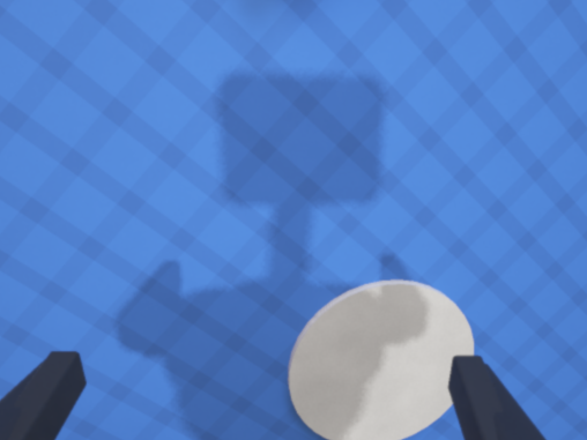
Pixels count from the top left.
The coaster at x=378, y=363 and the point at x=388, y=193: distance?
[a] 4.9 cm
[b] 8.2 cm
b
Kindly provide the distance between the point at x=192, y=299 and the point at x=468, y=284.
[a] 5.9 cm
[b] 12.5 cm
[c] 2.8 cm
b
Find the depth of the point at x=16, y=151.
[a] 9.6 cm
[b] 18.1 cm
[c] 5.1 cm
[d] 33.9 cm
b
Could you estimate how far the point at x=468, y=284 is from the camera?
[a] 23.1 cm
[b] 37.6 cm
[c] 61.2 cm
a
